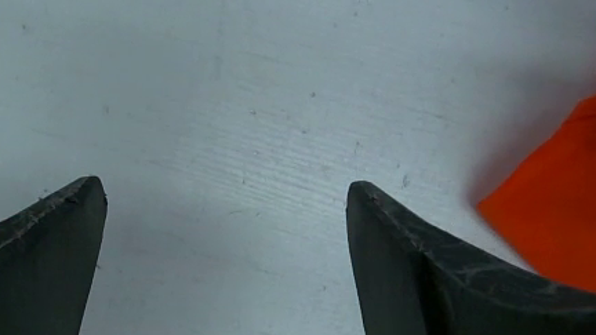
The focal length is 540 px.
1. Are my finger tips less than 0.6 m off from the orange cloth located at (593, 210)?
Yes.
